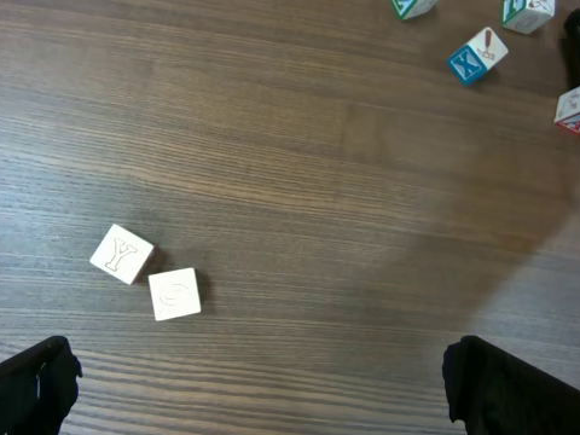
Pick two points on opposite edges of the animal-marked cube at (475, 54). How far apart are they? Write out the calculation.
True size ~ 2.9 cm
Opposite edges: (467, 44), (488, 70)
Size in the image = sqrt((488 - 467)**2 + (70 - 44)**2) = 33 px
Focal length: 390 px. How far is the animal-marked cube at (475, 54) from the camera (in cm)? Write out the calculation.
Depth = focal length * true size / size in the image = 390 * 2.9 / 33 = 34.3 cm
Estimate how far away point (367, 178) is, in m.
0.327
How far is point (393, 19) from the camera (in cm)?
35.3
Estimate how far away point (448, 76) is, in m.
0.357
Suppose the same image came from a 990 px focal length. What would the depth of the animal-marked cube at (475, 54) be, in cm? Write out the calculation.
Depth = focal length * true size / size in the image = 990 * 2.9 / 33 = 87.0 cm
